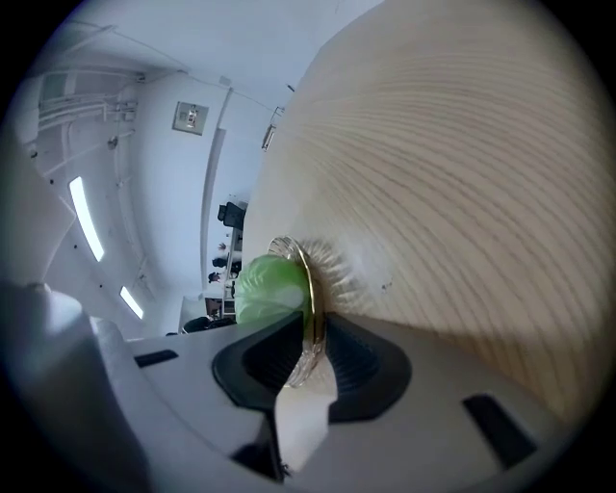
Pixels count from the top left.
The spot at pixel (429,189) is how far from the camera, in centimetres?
Roughly 6.2 centimetres
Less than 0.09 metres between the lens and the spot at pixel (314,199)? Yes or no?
No
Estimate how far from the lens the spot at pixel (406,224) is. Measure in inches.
Roughly 2.8 inches
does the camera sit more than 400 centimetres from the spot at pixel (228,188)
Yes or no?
No
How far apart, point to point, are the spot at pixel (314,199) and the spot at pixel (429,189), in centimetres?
Roughly 11.7 centimetres
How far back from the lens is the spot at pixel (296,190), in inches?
Roughly 8.2 inches
